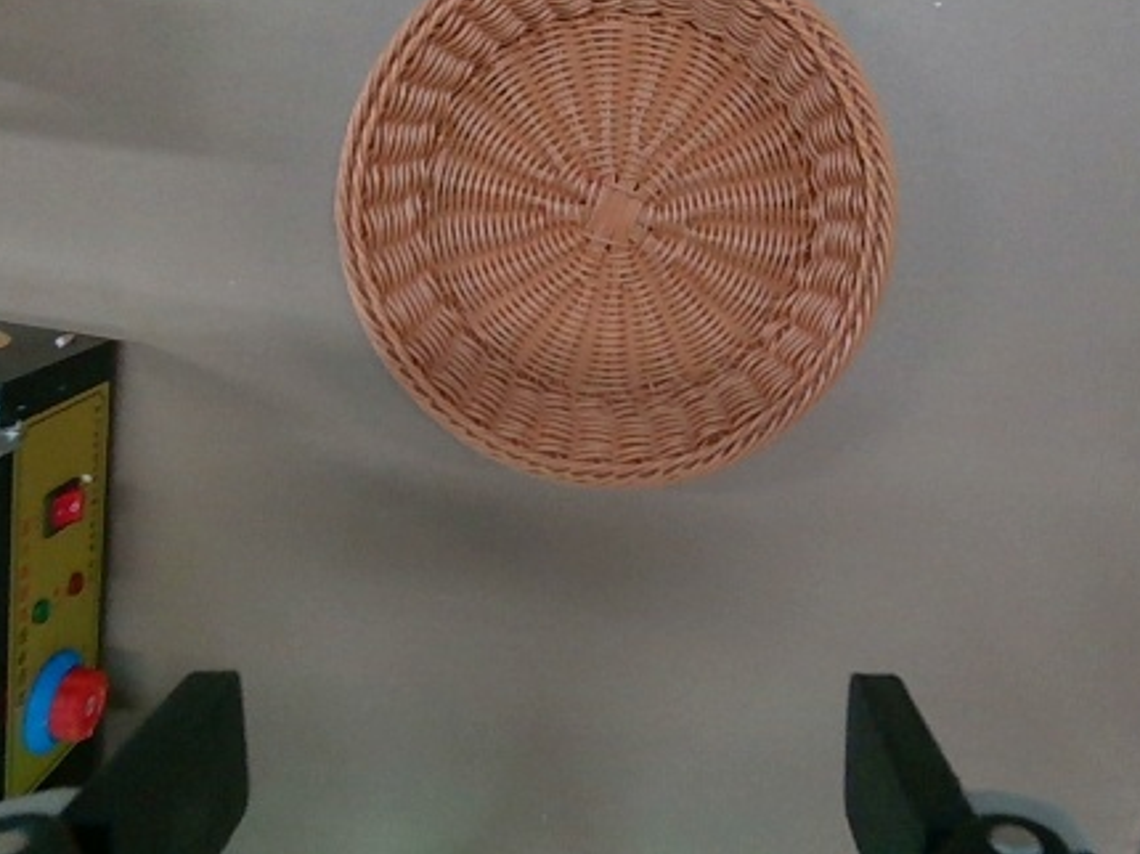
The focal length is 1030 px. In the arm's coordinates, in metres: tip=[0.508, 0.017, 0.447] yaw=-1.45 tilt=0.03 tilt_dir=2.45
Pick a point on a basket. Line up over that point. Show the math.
Basket: pixel (613, 200)
Going straight down, the gripper lands at: (621, 310)
Gap right in the image ≈ -0.003 m
Gap up in the image ≈ 0.063 m
Image right, in the arm's axes = (cos(yaw), sin(yaw)) = (cos(-1.45), sin(-1.45)) = (0.121, -0.993)
Image up, in the arm's axes = (-sin(yaw), cos(yaw)) = (0.993, 0.121)
Move = gap right × image right + gap up × image up = -0.003 × (0.121, -0.993) + 0.063 × (0.993, 0.121) = (0.062, 0.011) m
Goal = tip + move = (0.508, 0.017) + (0.062, 0.011) = (0.570, 0.028) m
Length of the move = √(0.062² + 0.011²) = 0.063 m
Lined up to begin with (within 0.02 m)? 0.063 ≥ 0.02, so no
